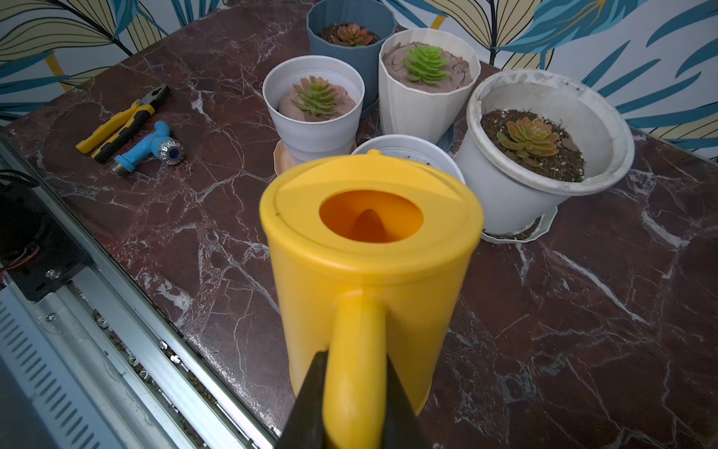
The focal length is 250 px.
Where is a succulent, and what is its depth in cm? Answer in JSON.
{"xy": [425, 61], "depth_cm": 34.1}
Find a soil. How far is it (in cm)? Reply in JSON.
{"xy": [562, 167], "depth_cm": 29.9}
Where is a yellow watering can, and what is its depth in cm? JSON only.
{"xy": [395, 244], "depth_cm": 8.3}
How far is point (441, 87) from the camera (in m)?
0.35
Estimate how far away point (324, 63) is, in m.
0.36
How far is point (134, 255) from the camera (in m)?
0.35
